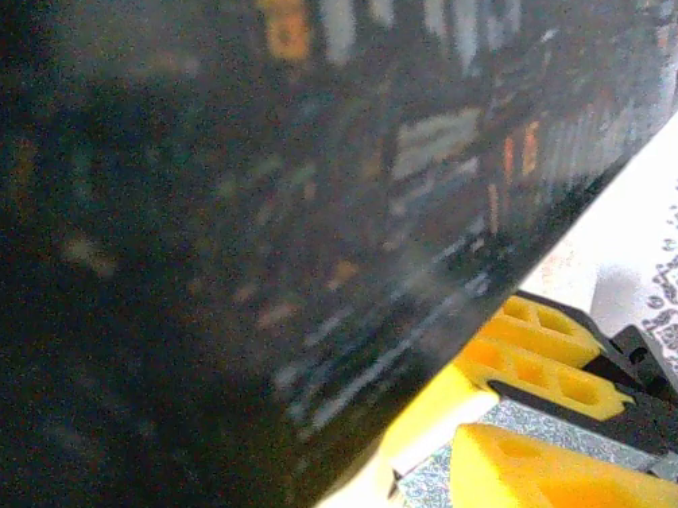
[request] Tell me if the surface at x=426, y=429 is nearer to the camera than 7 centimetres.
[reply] No
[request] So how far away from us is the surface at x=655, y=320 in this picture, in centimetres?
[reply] 55 centimetres
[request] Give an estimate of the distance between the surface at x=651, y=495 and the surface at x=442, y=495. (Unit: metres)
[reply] 0.07 metres
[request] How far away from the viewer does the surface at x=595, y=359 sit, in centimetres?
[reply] 15 centimetres
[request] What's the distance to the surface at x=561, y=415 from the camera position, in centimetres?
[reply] 12 centimetres
